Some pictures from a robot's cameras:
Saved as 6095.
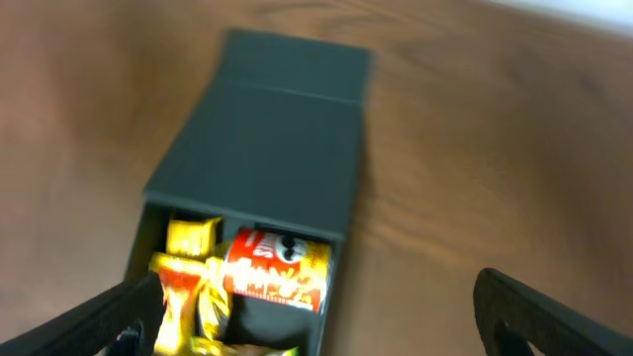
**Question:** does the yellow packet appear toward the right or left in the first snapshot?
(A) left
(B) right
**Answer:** A

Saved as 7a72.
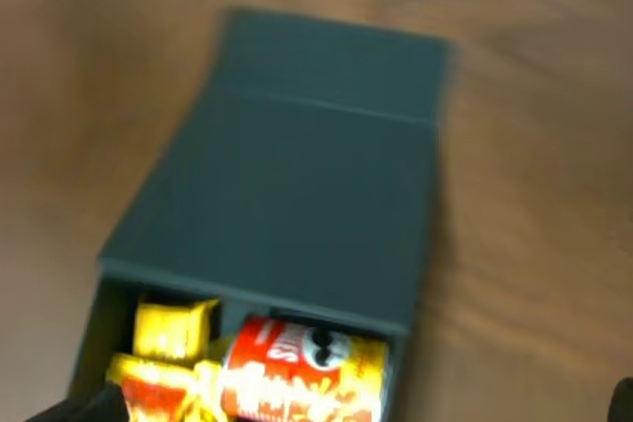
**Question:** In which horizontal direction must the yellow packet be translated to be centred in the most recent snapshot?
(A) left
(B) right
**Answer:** B

